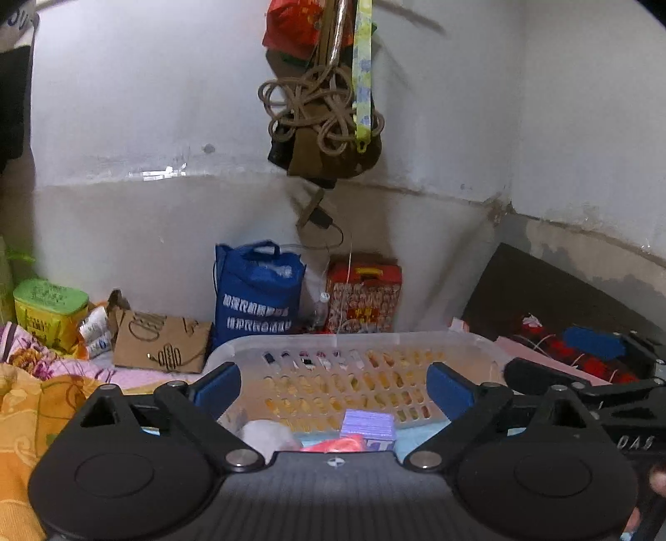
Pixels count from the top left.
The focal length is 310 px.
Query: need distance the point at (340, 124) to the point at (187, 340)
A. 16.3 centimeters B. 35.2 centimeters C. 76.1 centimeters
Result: C. 76.1 centimeters
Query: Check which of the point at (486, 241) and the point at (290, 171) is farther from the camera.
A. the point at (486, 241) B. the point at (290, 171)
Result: A. the point at (486, 241)
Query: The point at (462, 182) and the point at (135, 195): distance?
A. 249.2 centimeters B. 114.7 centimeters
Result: B. 114.7 centimeters
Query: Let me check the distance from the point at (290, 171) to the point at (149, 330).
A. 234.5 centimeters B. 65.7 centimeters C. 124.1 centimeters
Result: B. 65.7 centimeters
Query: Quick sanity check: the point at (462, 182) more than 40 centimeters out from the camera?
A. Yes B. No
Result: A. Yes
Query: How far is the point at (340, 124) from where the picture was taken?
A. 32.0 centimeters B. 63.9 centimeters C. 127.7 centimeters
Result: B. 63.9 centimeters
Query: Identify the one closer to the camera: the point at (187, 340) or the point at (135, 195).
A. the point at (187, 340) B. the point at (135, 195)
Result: B. the point at (135, 195)
